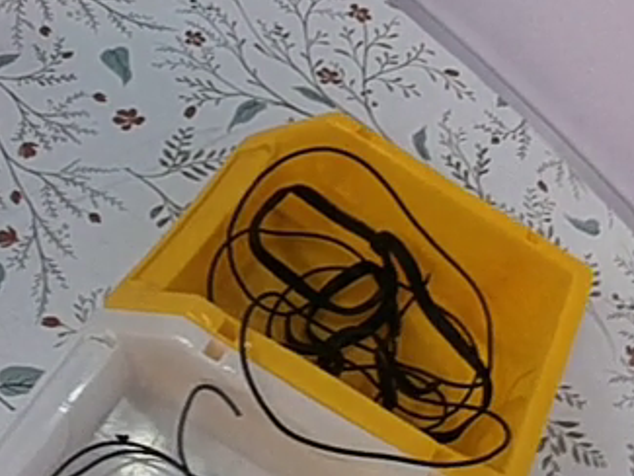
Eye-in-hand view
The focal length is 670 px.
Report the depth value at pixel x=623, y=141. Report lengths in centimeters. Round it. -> Roughly 43 centimeters.
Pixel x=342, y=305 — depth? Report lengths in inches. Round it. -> Roughly 13 inches.
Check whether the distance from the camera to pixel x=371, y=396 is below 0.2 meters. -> No
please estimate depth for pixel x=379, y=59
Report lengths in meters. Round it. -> Roughly 0.44 meters.
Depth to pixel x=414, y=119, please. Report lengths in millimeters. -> Depth: 417 millimeters.
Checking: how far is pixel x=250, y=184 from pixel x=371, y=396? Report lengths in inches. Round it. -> My estimate is 4 inches.
